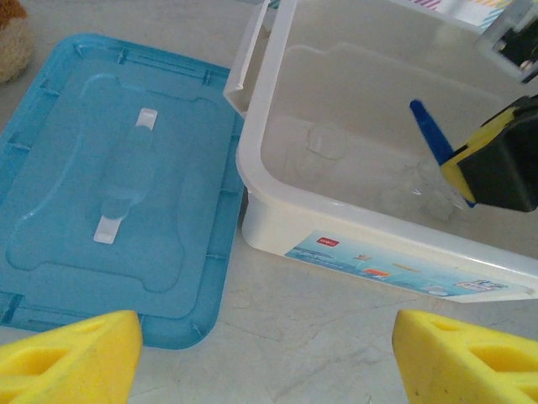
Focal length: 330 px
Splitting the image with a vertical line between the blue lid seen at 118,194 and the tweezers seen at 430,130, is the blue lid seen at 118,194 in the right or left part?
left

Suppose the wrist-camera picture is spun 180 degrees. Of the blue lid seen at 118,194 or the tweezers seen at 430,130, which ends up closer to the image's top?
the blue lid

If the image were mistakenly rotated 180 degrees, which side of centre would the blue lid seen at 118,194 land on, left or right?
right

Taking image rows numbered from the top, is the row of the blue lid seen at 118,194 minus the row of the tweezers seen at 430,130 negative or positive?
positive

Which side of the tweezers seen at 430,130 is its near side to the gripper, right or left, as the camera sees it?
left

